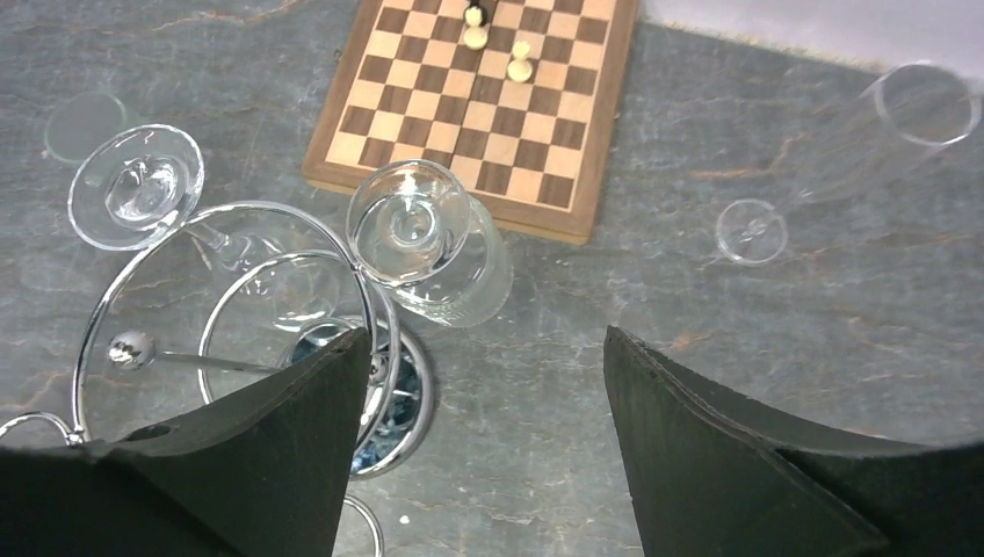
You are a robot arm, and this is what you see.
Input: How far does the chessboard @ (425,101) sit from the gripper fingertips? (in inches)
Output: 15.9
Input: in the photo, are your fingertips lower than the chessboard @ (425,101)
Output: yes
